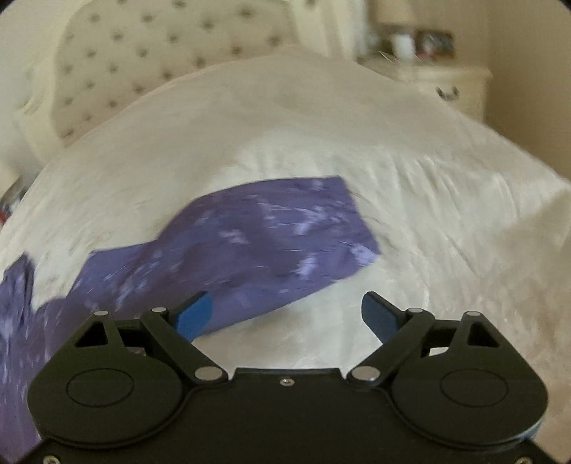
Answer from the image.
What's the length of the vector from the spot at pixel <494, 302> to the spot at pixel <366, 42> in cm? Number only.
104.7
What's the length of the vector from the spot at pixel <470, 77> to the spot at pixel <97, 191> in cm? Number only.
134.8
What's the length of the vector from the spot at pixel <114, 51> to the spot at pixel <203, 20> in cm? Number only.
39.4
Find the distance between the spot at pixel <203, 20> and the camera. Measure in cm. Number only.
65.6
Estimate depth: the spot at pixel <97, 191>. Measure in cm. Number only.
48.0
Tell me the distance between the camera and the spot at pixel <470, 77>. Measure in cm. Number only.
77.4
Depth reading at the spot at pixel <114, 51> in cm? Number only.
67.1
